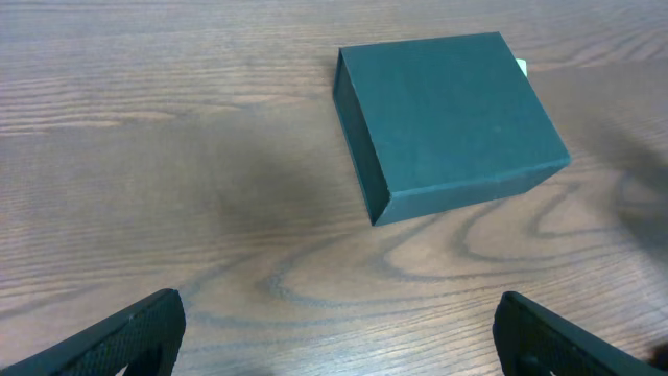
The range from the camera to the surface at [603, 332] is 14.1 inches.
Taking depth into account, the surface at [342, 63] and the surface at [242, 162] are 6.1 inches apart.
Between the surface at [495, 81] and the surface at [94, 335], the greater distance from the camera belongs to the surface at [495, 81].
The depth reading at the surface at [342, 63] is 14.2 inches.
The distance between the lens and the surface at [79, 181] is 13.9 inches.
